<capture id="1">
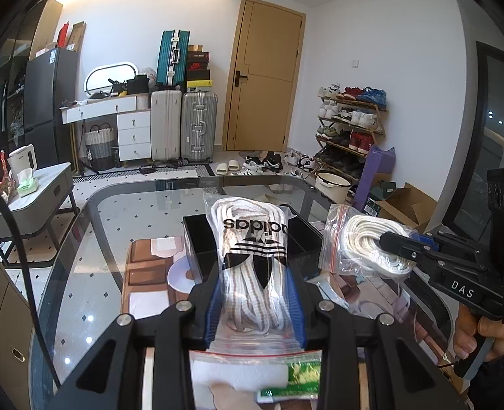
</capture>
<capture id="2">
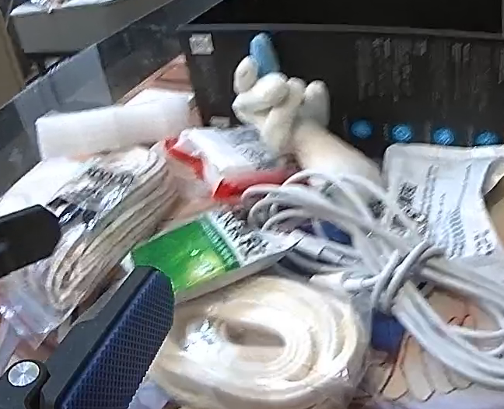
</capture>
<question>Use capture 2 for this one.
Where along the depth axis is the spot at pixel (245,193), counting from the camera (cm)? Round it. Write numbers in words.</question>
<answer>Twenty centimetres.</answer>
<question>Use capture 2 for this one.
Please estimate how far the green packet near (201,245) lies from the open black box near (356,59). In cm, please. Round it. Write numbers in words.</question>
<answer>Eleven centimetres.</answer>
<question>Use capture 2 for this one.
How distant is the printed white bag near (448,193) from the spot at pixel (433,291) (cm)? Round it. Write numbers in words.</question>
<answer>Five centimetres.</answer>
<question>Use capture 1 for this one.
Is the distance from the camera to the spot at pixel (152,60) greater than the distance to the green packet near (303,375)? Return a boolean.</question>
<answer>True</answer>
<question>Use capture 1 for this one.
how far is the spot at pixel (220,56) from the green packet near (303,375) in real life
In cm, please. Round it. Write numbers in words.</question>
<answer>Two hundred sixty-five centimetres.</answer>
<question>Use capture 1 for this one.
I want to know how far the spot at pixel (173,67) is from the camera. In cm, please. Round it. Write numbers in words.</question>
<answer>One hundred fifty centimetres.</answer>
